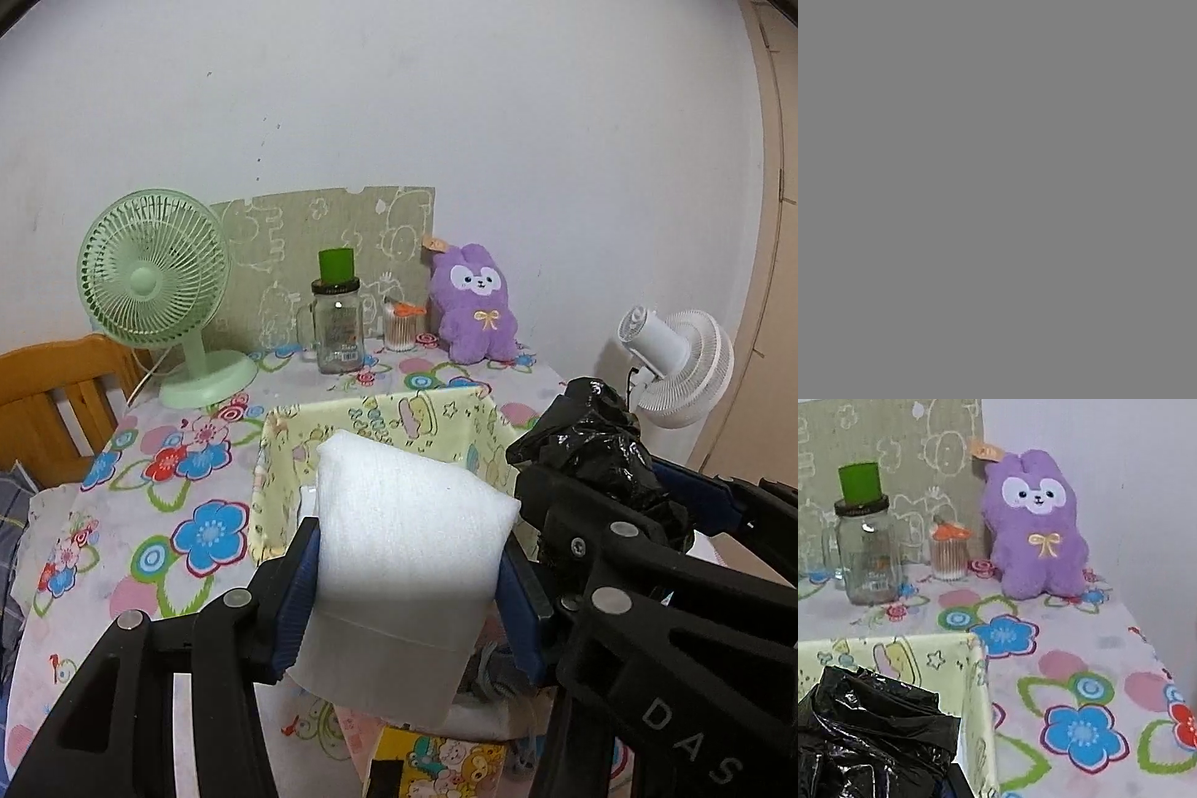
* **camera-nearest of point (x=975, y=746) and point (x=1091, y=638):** point (x=975, y=746)
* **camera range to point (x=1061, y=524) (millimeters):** 586
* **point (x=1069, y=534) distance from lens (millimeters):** 590
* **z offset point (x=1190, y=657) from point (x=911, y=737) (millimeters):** 772
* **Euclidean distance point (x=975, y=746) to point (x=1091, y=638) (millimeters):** 294
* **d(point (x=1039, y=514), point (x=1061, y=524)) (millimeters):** 33
